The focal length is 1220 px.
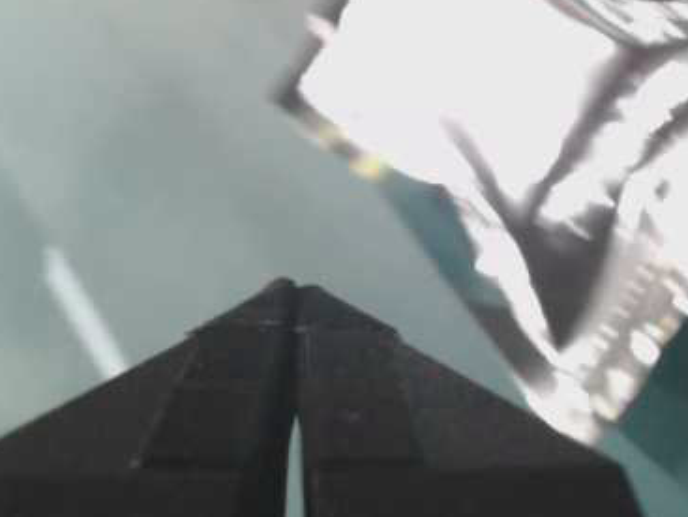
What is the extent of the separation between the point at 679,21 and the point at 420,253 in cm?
10.2

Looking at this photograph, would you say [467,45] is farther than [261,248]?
No

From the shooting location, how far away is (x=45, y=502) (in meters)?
0.084

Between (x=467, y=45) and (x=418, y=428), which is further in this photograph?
(x=467, y=45)

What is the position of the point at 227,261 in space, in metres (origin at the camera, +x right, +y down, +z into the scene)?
(-0.041, 0.001, 0.432)

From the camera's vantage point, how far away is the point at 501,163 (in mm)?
342

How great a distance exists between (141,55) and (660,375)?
27.2 centimetres

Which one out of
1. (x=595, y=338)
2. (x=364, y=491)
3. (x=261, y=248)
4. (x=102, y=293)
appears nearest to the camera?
(x=364, y=491)

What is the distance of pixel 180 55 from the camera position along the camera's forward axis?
468 millimetres

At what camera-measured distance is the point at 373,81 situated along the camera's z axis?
1.252 feet

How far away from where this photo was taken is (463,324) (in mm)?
348

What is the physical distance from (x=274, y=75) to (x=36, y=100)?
17.2cm

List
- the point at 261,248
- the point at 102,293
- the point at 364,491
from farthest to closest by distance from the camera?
the point at 102,293 → the point at 261,248 → the point at 364,491

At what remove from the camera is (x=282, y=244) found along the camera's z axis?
0.410m

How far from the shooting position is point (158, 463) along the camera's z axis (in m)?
0.092

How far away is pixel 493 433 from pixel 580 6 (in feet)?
0.813

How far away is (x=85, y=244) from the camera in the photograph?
1.661 ft

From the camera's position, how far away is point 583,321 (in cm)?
31.6

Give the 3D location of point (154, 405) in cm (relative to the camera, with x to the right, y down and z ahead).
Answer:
(-1.6, 1.3, 10.5)

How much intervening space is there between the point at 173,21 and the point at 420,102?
148 mm

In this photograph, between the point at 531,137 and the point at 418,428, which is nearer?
the point at 418,428

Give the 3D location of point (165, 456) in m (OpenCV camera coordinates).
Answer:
(-0.014, 0.015, 0.094)

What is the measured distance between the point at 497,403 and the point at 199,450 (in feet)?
0.086
